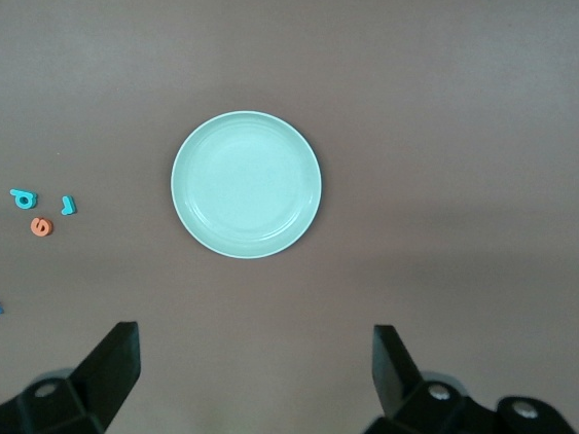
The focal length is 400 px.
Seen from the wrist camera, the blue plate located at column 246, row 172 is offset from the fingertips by 1.6 inches left.
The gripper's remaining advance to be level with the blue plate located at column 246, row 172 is 15.3 inches.
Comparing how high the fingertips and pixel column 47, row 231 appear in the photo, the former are lower.
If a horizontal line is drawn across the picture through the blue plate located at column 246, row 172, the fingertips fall below it.
